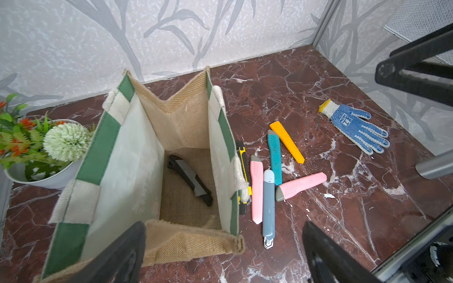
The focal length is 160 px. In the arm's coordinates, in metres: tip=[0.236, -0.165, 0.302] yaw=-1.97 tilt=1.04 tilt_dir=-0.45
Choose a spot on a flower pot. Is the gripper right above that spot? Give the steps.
Flower pot: at (57, 181)
Where the gripper would land: (219, 237)
Gap right in the image: about -0.293 m
Gap up in the image: about 0.089 m
Image right, in the arm's axes = (cos(yaw), sin(yaw)) = (cos(-1.97), sin(-1.97)) = (-0.389, -0.921)
Image up, in the arm's axes = (-sin(yaw), cos(yaw)) = (0.921, -0.389)
Move = gap right * image right + gap up * image up = -0.293 * (-0.389, -0.921) + 0.089 * (0.921, -0.389) = (0.196, 0.235) m
New position = tip + move = (0.236, -0.165) + (0.196, 0.235) = (0.432, 0.070) m
Distance to move = sqrt(0.196^2 + 0.235^2) = 0.306 m
Lined up (within 0.02 m)? 0.306 >= 0.02, so no
